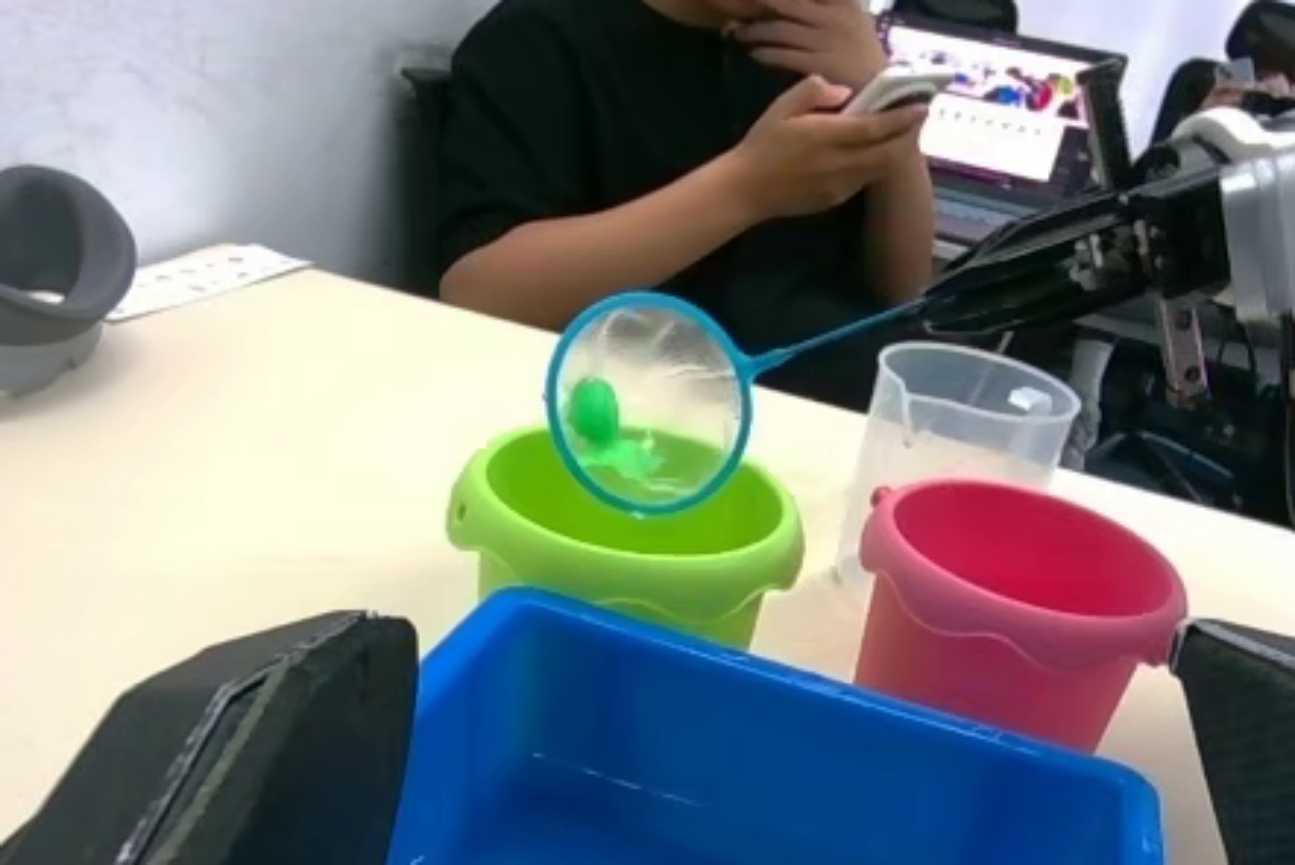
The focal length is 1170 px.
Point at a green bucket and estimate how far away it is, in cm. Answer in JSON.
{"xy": [692, 573], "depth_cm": 35.7}
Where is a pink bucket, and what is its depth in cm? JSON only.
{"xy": [1070, 631], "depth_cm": 36.9}
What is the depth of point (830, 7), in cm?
107.3
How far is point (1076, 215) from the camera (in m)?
0.402
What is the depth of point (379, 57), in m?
1.051
